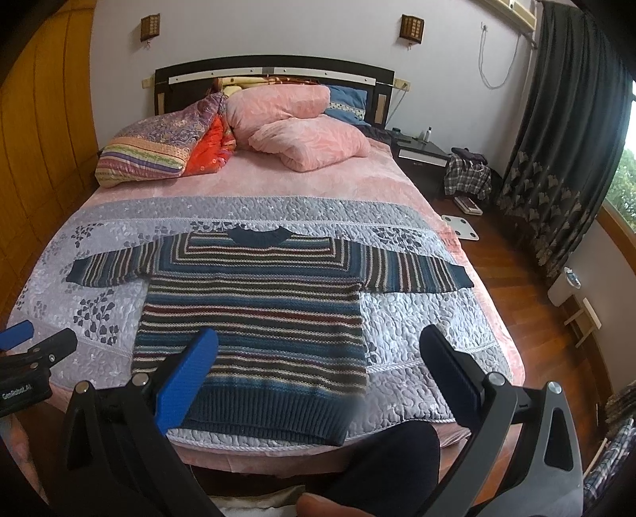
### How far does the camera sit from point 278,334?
46.8 cm.

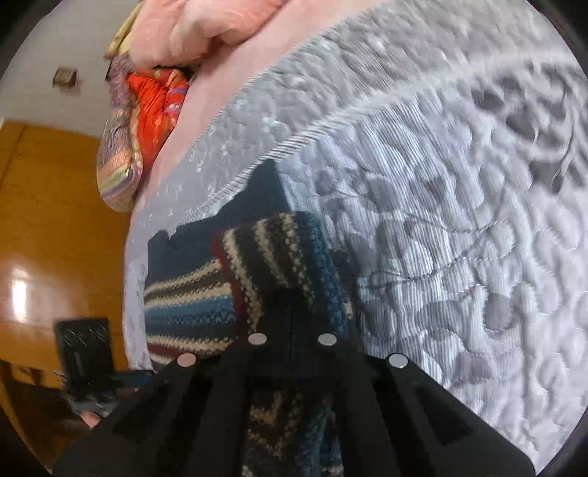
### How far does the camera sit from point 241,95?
28.2 cm.

